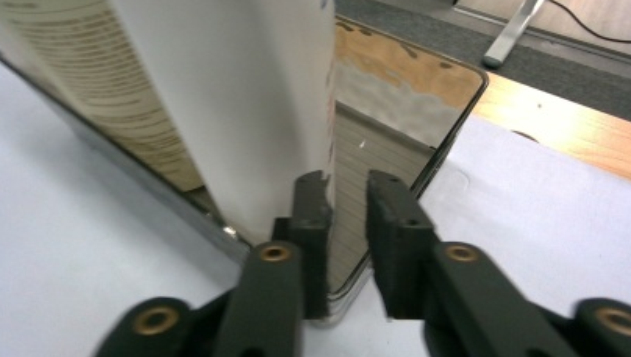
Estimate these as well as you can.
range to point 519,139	253 mm
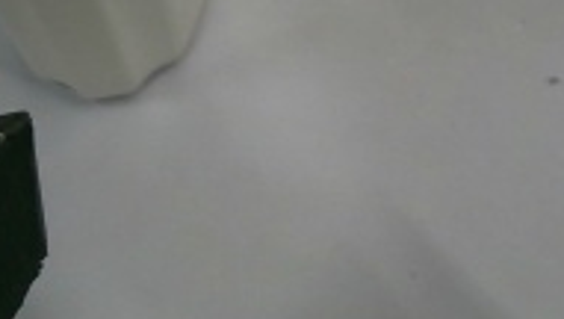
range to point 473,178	154 mm
